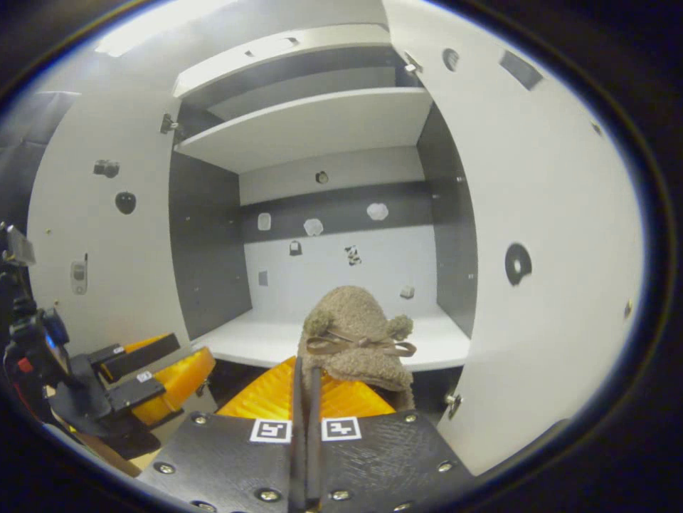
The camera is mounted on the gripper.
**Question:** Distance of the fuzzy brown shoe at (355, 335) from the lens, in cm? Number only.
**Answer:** 13.3

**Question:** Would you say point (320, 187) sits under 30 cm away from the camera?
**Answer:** no

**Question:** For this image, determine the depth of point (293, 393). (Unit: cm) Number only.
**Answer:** 8.7

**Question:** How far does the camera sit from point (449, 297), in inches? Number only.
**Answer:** 17.1

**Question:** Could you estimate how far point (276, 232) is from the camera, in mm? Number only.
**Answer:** 588

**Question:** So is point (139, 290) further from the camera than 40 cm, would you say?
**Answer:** no

